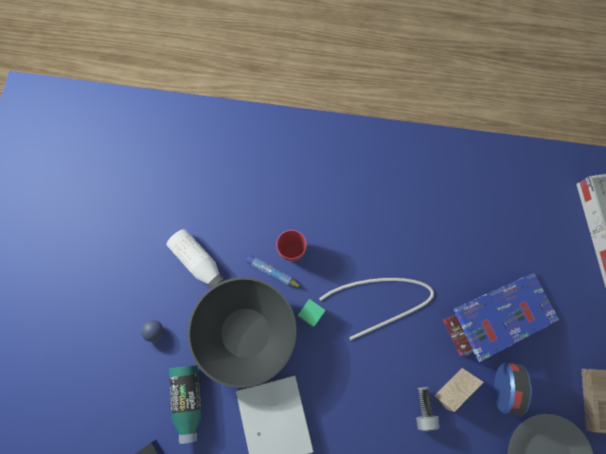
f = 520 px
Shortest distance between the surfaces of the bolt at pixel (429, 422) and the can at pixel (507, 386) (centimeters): 10.6cm
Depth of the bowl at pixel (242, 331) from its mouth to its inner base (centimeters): 6.2cm
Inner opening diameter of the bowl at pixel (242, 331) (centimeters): 18.0cm
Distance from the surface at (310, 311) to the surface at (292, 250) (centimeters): 12.7cm
